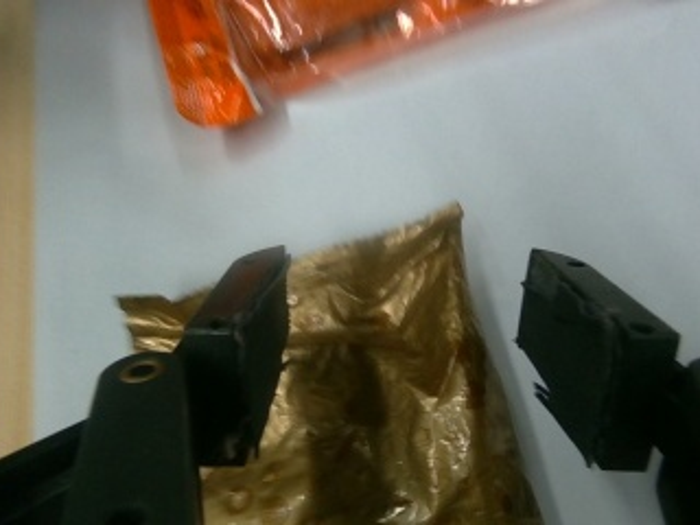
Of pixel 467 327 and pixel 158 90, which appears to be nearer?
pixel 467 327

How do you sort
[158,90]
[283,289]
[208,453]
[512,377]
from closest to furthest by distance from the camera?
[208,453] < [283,289] < [512,377] < [158,90]

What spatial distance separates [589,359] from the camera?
74 mm

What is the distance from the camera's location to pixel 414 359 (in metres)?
0.105

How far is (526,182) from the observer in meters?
0.142

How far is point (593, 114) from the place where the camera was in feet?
0.484

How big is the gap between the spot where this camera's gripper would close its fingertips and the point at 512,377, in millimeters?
40

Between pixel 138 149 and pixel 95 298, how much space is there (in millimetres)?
57

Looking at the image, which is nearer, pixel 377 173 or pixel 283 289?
pixel 283 289

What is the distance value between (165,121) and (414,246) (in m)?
0.118

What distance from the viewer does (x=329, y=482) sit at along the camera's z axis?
0.343ft

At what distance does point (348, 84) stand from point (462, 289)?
9.6cm

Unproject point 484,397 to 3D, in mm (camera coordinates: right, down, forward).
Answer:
(28, 28, 100)

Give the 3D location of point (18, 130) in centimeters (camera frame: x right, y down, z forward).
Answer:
(-14.6, -5.8, 21.0)

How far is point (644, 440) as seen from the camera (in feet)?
0.227

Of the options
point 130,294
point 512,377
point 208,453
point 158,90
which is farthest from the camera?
point 158,90

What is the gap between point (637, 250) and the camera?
12.8cm

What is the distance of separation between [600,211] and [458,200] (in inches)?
1.59

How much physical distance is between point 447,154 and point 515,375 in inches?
2.79

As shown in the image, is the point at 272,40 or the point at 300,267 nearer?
the point at 300,267

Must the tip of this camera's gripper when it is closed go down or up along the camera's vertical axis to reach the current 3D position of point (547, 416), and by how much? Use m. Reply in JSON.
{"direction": "down", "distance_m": 0.032}

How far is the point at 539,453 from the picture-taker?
113 millimetres

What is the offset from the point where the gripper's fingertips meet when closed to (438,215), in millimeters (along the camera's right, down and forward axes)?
(10, -18, 0)

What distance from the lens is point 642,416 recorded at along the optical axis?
6.8cm

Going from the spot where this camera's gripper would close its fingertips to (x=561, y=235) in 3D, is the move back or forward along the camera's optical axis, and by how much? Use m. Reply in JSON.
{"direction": "forward", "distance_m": 0.022}

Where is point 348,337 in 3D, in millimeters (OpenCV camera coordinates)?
(0, 18, 111)

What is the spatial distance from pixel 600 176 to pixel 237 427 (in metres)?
0.124
